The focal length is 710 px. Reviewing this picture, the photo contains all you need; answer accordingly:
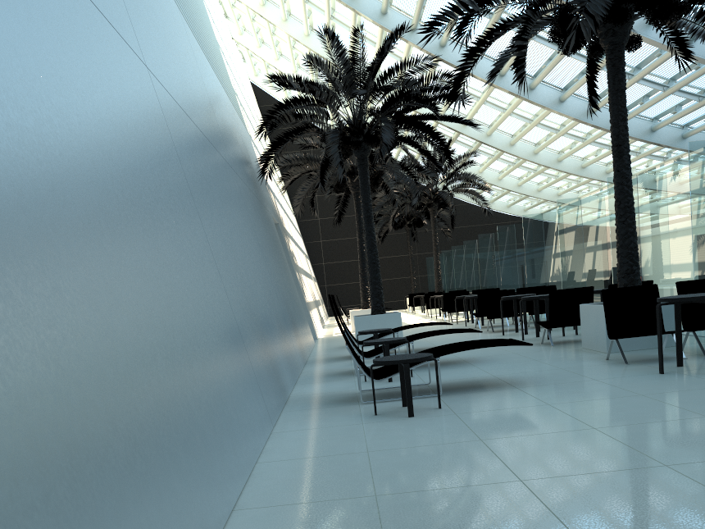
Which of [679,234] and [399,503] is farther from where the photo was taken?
[679,234]

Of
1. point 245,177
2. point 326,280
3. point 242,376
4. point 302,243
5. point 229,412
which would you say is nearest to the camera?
point 229,412

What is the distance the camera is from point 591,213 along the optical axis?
48.4 ft

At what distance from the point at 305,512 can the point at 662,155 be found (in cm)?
2520

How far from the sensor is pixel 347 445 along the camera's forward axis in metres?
5.26

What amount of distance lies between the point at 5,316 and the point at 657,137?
2263 cm

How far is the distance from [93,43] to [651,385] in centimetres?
542

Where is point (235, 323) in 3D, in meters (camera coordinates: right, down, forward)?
(-1.03, 0.52, 6.28)

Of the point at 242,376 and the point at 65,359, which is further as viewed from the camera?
the point at 242,376

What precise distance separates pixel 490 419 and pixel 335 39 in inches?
417

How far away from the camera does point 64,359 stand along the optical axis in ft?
7.80

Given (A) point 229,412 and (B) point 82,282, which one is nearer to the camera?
(B) point 82,282

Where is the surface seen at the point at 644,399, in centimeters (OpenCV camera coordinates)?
(248, 113, 597)

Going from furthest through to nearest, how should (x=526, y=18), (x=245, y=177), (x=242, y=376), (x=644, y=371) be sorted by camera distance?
(x=245, y=177) > (x=526, y=18) > (x=644, y=371) > (x=242, y=376)

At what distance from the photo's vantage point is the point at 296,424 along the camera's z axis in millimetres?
6411

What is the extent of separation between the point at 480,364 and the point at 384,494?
6.07 metres

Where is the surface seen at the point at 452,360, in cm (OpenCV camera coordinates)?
(150, 143, 1060)

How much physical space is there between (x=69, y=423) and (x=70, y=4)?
305 centimetres

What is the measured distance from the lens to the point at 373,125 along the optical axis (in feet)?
51.9

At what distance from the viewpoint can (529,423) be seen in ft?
17.8

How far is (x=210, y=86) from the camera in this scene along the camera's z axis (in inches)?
492

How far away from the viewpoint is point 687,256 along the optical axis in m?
10.8

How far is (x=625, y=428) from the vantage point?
492 cm
